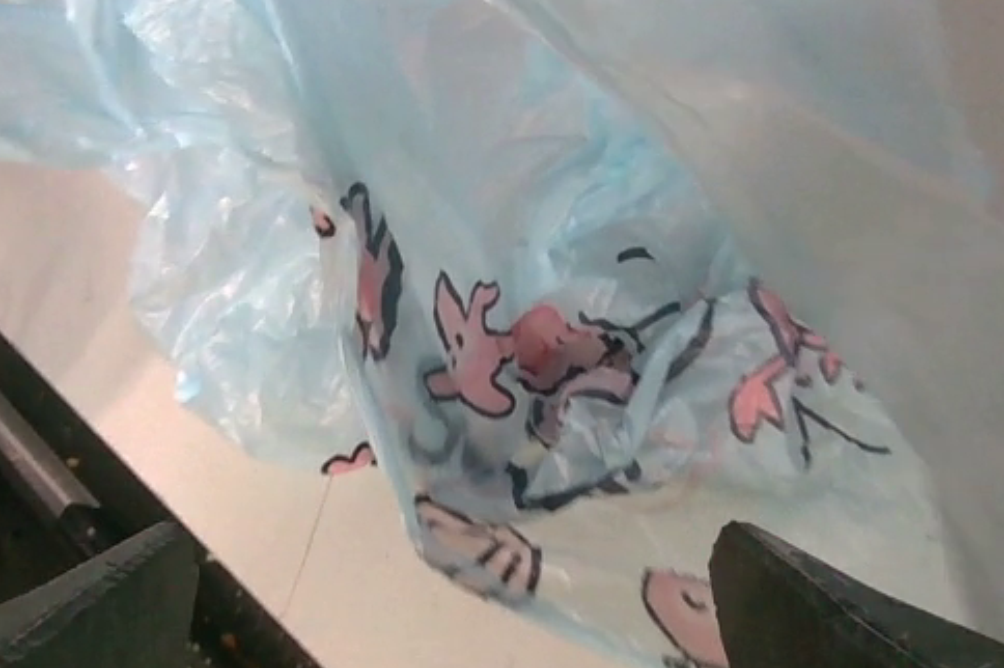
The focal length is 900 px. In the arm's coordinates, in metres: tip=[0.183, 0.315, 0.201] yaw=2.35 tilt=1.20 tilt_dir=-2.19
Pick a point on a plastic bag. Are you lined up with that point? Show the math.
Plastic bag: pixel (500, 156)
Where the gripper would land, going straight down: (635, 609)
Gap right in the image ~ -0.020 m
Gap up in the image ~ 0.126 m
Image right, in the arm's axes = (cos(yaw), sin(yaw)) = (cos(2.35), sin(2.35)) = (-0.703, 0.711)
Image up, in the arm's axes = (-sin(yaw), cos(yaw)) = (-0.711, -0.703)
Move = gap right * image right + gap up * image up = -0.020 * (-0.703, 0.711) + 0.126 * (-0.711, -0.703) = (-0.076, -0.103) m
New position = tip + move = (0.183, 0.315) + (-0.076, -0.103) = (0.107, 0.212) m
Length of the move = sqrt((-0.076)**2 + (-0.103)**2) = 0.128 m
Lined up (within 0.02 m)? 0.128 >= 0.02, so no
